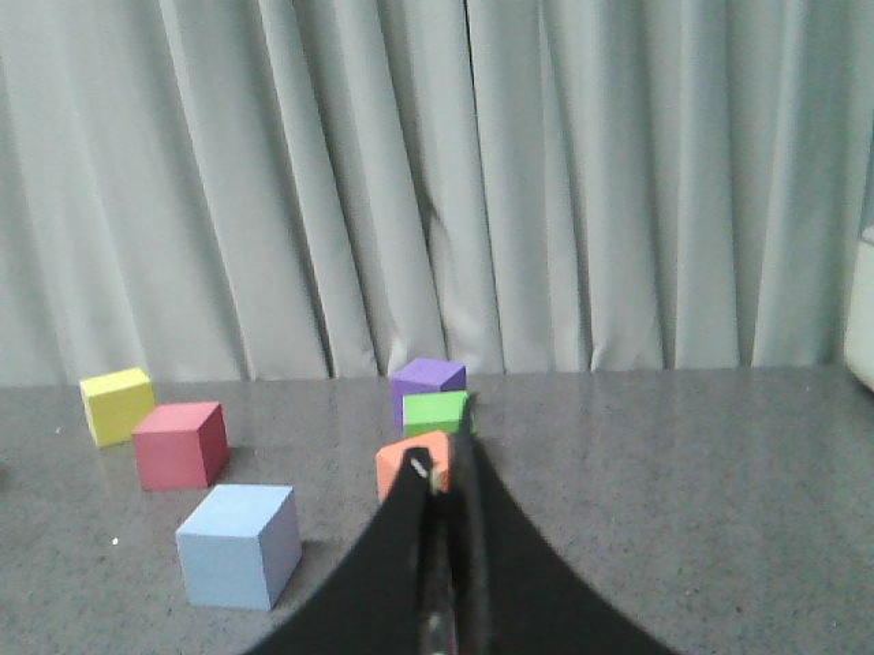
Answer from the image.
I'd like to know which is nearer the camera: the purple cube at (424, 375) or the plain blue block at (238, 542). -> plain blue block
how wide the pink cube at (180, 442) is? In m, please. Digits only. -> 0.082
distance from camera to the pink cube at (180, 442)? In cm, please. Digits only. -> 60.1
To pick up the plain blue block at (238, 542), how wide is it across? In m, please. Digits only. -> 0.085
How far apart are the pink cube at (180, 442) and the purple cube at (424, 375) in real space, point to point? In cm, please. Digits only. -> 23.6
